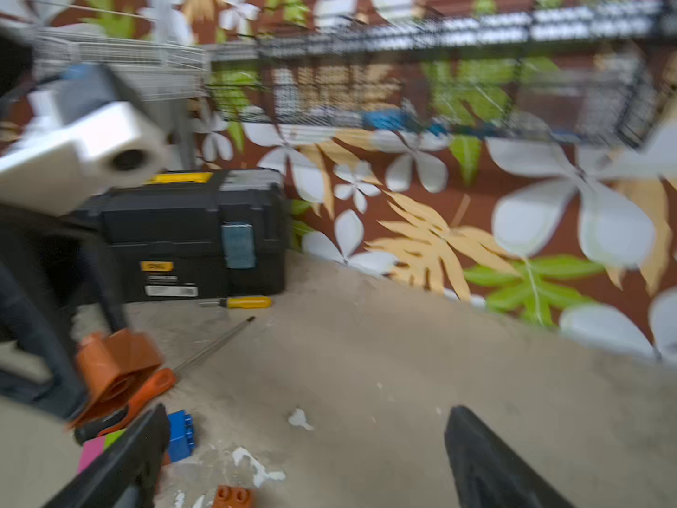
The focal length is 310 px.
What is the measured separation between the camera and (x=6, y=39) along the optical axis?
0.477 ft

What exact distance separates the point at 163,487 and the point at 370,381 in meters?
0.26

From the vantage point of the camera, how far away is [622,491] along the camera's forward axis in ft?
1.08

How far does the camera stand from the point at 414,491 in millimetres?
312

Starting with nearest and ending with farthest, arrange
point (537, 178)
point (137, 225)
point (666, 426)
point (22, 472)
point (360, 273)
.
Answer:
1. point (22, 472)
2. point (666, 426)
3. point (137, 225)
4. point (537, 178)
5. point (360, 273)

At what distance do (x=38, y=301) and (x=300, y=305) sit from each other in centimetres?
44.0

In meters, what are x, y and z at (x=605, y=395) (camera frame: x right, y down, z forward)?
(0.320, 0.160, 0.422)

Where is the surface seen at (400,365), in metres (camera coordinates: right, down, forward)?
(0.082, 0.142, 0.445)

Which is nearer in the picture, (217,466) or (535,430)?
(217,466)

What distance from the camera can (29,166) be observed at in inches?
5.13

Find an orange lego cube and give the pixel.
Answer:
(121, 361)

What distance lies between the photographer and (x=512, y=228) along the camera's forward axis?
536 mm

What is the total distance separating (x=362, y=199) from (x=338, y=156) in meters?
0.09

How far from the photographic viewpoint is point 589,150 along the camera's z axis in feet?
1.50

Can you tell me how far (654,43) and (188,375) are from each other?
64.2 cm

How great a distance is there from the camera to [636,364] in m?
0.47

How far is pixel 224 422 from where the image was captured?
355 millimetres

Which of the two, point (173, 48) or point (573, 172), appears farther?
point (173, 48)
